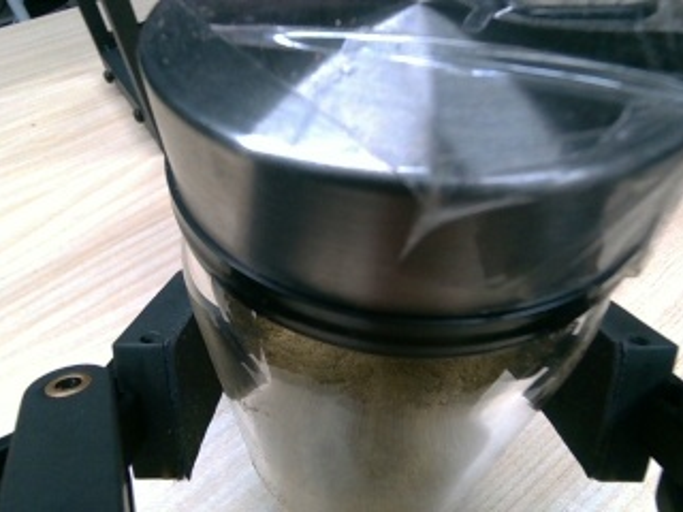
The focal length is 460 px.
Input: Give me the range from the camera to the steel-lidded jar @ (413,265). Roughly is fine. Spell it out.
Output: Five centimetres.
Input: Between the point at (184,295) and the point at (30,242), what's closest to the camera?
Output: The point at (184,295).
Input: What depth does the camera see the point at (509,254) at? Roughly is fine. Spell it out.
Output: Five centimetres.
Input: What's the depth to the point at (163,423)? Roughly is fine. Spell it out.
Output: Seven centimetres.
Input: The point at (165,333) is how far from the camera? Roughly is fine. Spell it out.
Output: Seven centimetres.
Input: Camera-wise, the point at (45,116) or the point at (33,56), which is closer?
Output: The point at (45,116).
Input: Roughly how far is the steel-lidded jar @ (413,265) from the point at (165,333) in the actual scene? Roughly is fine. Spell it out.
Output: Four centimetres.
Input: Distance from the point at (509,254) to the point at (45,116)? Roughly is fine. Spell it out.
Output: Thirty-one centimetres.
